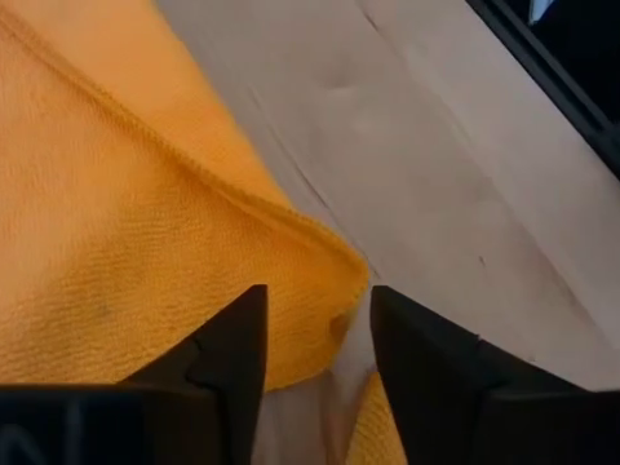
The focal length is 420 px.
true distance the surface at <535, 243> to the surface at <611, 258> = 3 centimeters
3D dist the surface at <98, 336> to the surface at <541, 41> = 23 centimeters
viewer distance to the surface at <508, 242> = 16 centimeters
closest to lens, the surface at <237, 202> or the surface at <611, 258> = the surface at <237, 202>
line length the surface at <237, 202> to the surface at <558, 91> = 16 centimeters
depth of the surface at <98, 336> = 11 centimeters
